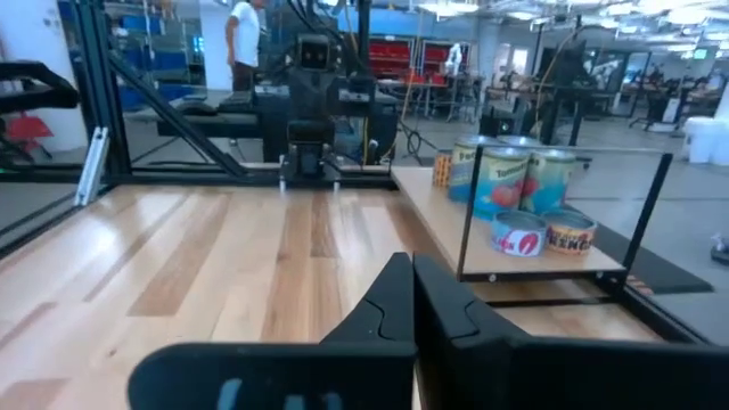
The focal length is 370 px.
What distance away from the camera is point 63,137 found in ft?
11.041

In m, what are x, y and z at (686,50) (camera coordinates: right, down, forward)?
(3.245, -1.595, 3.713)

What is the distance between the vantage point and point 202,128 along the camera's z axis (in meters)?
1.079

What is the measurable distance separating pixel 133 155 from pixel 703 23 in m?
5.064

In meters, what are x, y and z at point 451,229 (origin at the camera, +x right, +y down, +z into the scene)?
(0.112, 0.030, 0.492)

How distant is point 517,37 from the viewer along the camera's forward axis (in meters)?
3.884

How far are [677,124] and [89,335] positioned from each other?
16.944 feet

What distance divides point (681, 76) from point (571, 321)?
15.729 feet

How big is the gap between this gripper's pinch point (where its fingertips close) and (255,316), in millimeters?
306

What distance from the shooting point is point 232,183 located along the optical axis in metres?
0.734

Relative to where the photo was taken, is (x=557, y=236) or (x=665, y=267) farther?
(x=665, y=267)

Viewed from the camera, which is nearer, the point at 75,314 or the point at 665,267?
the point at 75,314

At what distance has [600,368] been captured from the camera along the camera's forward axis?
0.108 feet

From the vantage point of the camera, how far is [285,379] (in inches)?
1.32

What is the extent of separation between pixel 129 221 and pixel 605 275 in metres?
0.654

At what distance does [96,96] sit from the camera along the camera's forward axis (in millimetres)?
637

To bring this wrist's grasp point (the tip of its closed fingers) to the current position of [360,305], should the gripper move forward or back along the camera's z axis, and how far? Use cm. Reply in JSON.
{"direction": "back", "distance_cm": 3.8}

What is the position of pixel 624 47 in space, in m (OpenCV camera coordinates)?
(2.706, -1.684, 3.835)

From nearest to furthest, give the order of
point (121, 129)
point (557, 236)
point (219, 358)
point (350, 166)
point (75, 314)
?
point (219, 358), point (75, 314), point (557, 236), point (121, 129), point (350, 166)

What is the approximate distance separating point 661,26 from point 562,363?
5071 millimetres

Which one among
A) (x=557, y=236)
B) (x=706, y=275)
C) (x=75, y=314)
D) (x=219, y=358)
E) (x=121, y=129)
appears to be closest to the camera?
(x=219, y=358)

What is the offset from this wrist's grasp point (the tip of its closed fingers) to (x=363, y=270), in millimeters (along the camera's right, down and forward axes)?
(-16, 62, 359)

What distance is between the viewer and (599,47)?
3889mm

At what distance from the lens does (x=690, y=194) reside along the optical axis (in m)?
3.404

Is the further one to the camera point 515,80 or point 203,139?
point 515,80

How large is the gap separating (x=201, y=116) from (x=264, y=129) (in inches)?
7.39

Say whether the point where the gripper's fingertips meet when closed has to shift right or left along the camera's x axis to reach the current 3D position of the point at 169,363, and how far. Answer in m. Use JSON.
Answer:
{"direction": "left", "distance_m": 0.029}
